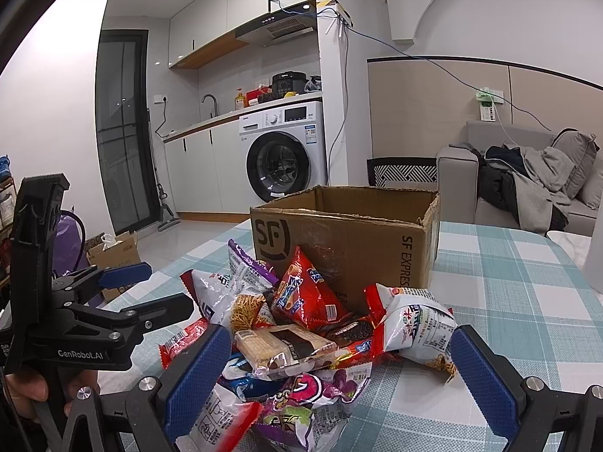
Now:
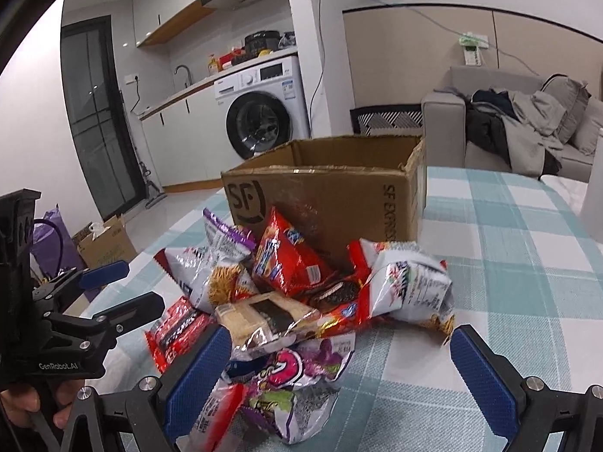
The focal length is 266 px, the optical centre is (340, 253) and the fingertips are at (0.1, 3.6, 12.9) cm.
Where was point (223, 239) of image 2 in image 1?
[246, 270]
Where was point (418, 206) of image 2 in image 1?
[430, 258]
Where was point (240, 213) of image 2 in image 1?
[264, 249]
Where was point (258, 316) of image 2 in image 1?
[280, 343]
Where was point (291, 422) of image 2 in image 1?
[309, 436]
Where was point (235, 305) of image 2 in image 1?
[255, 331]
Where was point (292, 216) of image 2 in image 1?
[314, 257]
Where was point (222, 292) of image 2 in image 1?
[244, 318]
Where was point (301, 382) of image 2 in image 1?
[320, 401]
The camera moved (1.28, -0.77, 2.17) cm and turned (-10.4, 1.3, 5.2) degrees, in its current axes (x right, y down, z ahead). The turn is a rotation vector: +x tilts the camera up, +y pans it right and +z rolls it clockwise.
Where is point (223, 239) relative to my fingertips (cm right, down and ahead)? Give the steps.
Same point in image 1: (246, 270)
Lens distortion: too large to triangulate
Depth: about 26.6 cm
Right of the camera: about -12.6 cm
Down from the camera: about -1.5 cm
From the fingertips = (right, down, depth) - fingertips = (-12.6, -1.5, 26.6) - (0.1, 3.6, 12.9) = (-12.7, -5.1, 13.7) cm
If I closed now, would that point be between the fingertips? no
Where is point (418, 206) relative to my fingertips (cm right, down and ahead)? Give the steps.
Same point in image 1: (430, 258)
Lens distortion: small
Corrected for the turn = (430, 258) rotated by (10.4, -1.3, -5.2) degrees = (423, 201)
Parallax in x = 423 - 418 = 5 px, too small to triangulate
Depth: about 27.0 cm
Right of the camera: about 8.3 cm
Down from the camera: about -5.0 cm
From the fingertips = (right, down, depth) - fingertips = (8.3, -5.0, 27.0) - (0.1, 3.6, 12.9) = (8.2, -8.6, 14.1) cm
If I closed now, would that point be between the fingertips? no
